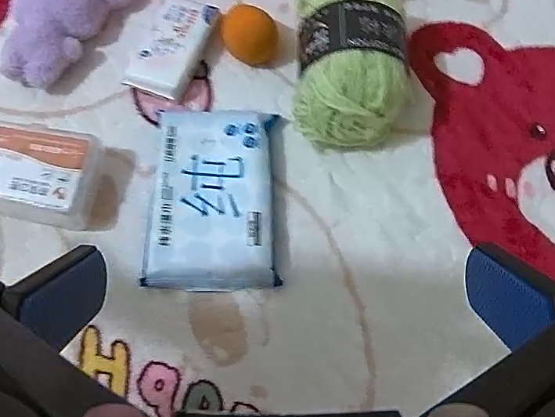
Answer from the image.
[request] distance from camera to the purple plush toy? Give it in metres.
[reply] 0.39 m
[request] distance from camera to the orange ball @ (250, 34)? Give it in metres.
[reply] 0.39 m
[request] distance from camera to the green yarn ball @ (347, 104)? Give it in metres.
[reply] 0.35 m
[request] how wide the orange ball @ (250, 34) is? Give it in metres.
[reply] 0.04 m
